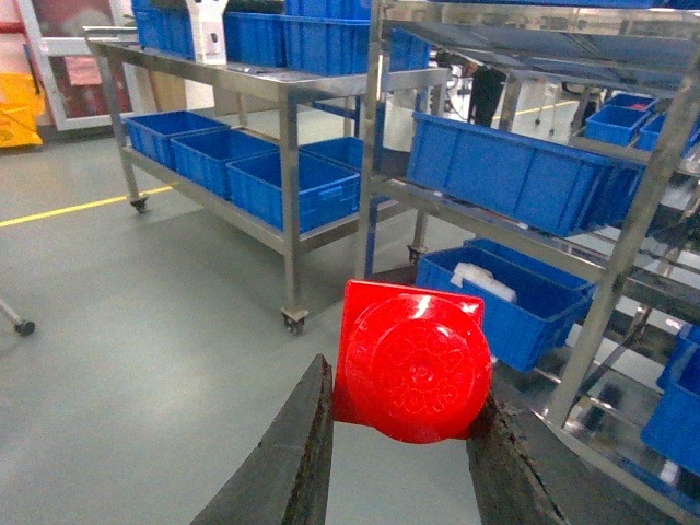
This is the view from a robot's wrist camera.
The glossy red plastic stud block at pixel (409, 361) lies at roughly 7.8 centimetres from the camera.
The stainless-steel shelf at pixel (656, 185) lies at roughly 72.5 centimetres from the camera.
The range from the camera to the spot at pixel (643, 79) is 100.5 centimetres.
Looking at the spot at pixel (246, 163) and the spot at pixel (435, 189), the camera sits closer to the spot at pixel (435, 189).
